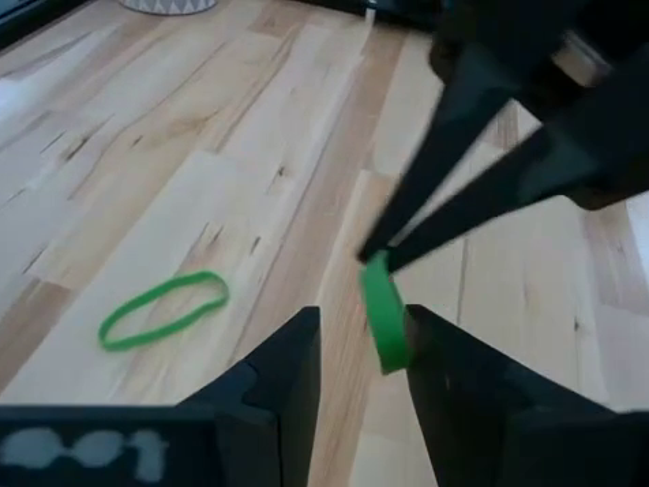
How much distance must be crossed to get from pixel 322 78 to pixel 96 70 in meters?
0.216

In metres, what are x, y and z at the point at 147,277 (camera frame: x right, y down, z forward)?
(-0.108, 0.021, 0.270)

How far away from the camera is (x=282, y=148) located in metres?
0.370

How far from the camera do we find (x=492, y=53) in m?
0.105

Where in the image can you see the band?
(385, 319)

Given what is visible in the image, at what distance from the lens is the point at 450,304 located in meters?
0.282

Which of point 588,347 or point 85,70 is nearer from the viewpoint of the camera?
point 588,347

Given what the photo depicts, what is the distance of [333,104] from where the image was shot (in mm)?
424

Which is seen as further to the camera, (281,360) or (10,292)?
(10,292)

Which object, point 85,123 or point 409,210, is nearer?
point 409,210

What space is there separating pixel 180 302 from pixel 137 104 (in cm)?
21.5

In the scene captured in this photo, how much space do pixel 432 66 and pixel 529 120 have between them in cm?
35.3

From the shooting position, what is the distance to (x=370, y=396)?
236mm

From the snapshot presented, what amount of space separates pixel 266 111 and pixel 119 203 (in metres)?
0.160

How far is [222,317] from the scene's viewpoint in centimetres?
25.8

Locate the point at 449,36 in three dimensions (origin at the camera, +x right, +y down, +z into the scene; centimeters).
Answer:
(3.7, -6.1, 12.9)

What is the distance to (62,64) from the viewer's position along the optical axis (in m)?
0.415

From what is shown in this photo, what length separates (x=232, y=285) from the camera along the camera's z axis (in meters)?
0.274
